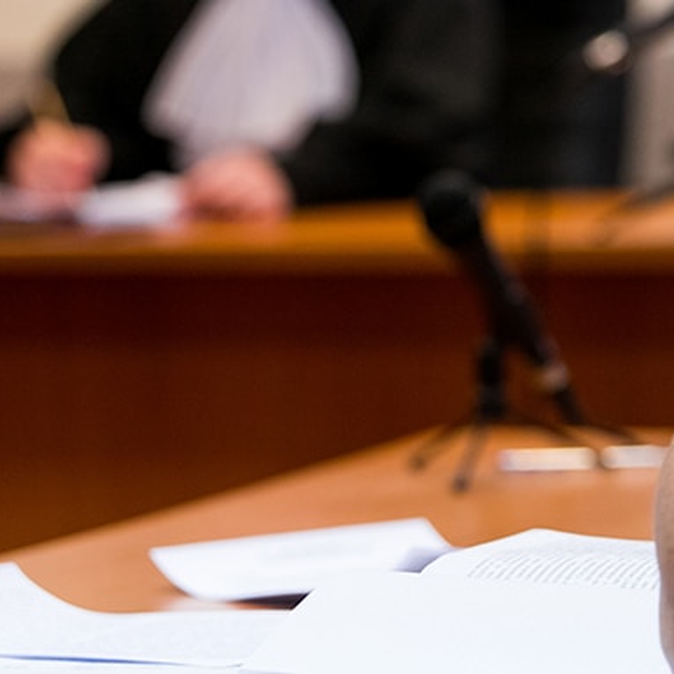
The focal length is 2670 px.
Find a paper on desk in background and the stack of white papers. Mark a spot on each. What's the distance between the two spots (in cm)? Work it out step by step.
Paper on desk in background: at (51, 620), depth ≈ 155.9 cm
Stack of white papers: at (296, 557), depth ≈ 171.2 cm
Offset in the image plane ≈ 13.9 cm
Depth offset = 171.2 − 155.9 = 15.3 cm
Total distance = √(offset in the image plane² + depth offset²) = √(13.9² + 15.3²) = 20.7 cm
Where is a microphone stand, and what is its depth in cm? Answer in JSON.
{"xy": [501, 414], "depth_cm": 211.8}
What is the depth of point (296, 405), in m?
2.814
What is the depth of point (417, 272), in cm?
275.1
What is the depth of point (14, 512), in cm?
291.0
